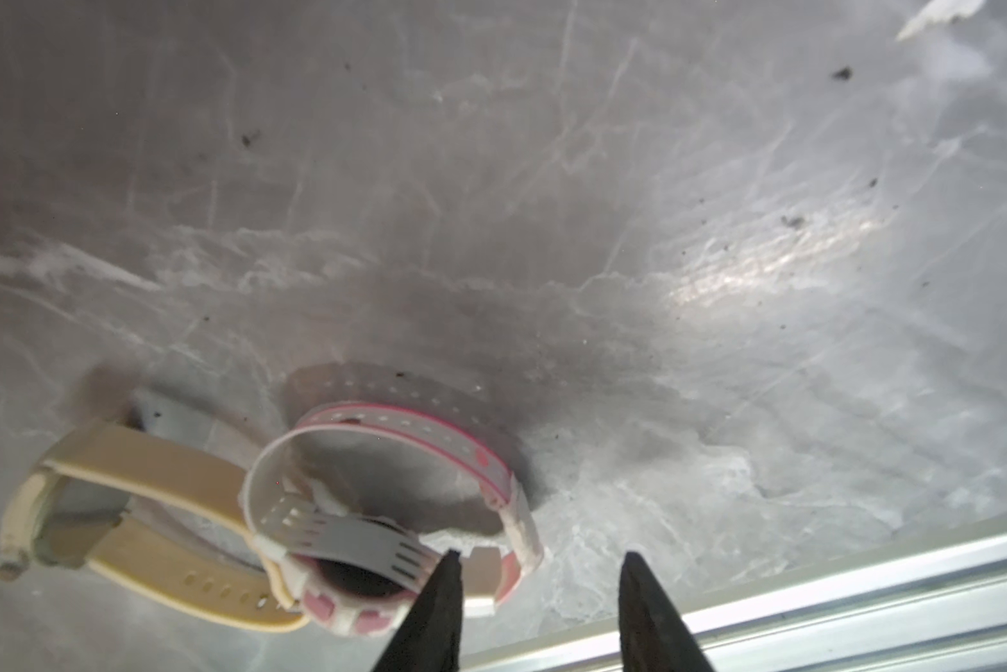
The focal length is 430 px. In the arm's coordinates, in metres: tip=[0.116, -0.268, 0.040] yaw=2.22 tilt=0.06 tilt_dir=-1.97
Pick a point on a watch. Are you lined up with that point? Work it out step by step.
Watch: at (110, 458)
Spot straight below the gripper: (548, 481)
Error right in the image ≈ -0.101 m
Error up in the image ≈ 0.019 m
Image right, in the arm's axes = (cos(yaw), sin(yaw)) = (cos(2.22), sin(2.22)) = (-0.605, 0.797)
Image up, in the arm's axes = (-sin(yaw), cos(yaw)) = (-0.797, -0.605)
Move = error right · image right + error up · image up = -0.101 · (-0.605, 0.797) + 0.019 · (-0.797, -0.605) = (0.046, -0.092) m
Goal = tip + move = (0.116, -0.268) + (0.046, -0.092) = (0.162, -0.360) m
Length of the move = √(0.046² + (-0.092)²) = 0.103 m
Lined up (within 0.02 m)? 0.103 ≥ 0.02, so no
